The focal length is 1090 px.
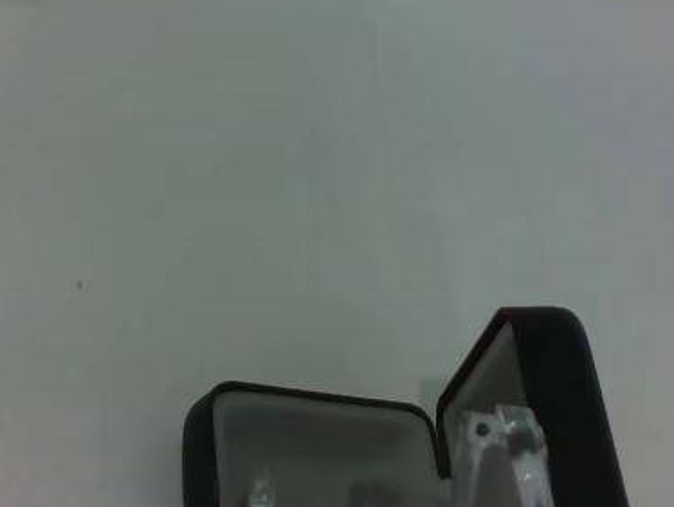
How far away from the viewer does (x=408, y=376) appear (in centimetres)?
29.4

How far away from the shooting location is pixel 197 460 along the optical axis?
0.248m

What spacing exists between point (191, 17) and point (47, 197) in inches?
3.05

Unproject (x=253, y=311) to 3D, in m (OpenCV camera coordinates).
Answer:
(-0.022, 0.015, 0.282)

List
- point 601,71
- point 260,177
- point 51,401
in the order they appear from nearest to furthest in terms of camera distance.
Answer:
point 51,401, point 260,177, point 601,71

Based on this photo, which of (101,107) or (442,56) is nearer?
(101,107)

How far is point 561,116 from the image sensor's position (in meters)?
0.371

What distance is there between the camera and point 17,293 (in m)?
0.256

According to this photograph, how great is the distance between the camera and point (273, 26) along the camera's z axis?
330 mm

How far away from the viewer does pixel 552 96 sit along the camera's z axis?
37.4cm

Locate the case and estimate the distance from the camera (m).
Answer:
[200,482], 0.245 m

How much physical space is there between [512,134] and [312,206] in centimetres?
8.5

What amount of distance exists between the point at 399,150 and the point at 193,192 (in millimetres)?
71

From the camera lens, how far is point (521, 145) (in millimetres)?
356

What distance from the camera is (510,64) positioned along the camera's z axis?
0.372 m

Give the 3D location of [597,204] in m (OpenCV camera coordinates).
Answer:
(0.084, -0.016, 0.359)

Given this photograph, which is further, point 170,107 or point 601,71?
point 601,71

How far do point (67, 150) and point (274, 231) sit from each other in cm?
5.9
